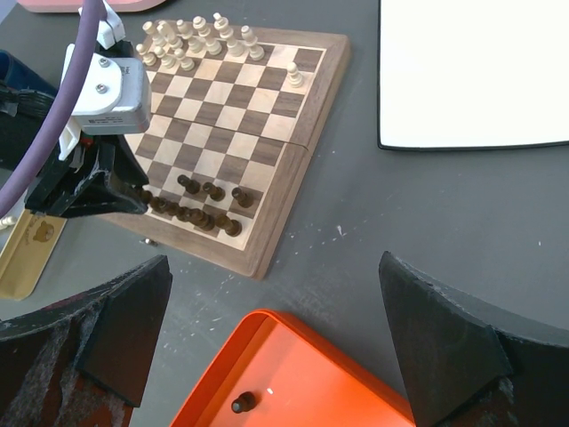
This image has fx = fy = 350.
[request] Pixel (443, 207) to pixel (501, 328), how far in mm? Just the number.
[reply] 271
[request] Measure how far pixel (278, 156) and pixel (464, 289) are from each other. Use mm. Just the number.
[reply] 215
[request] Which of these two is further from the camera: pixel (464, 289), pixel (501, 328)?
[reply] pixel (464, 289)
[request] Let me know the depth of pixel (548, 206). Use mm. Just the number.
[reply] 300
[request] What's the distance from my viewpoint to pixel (278, 156) in mm? Just the number.
[reply] 363
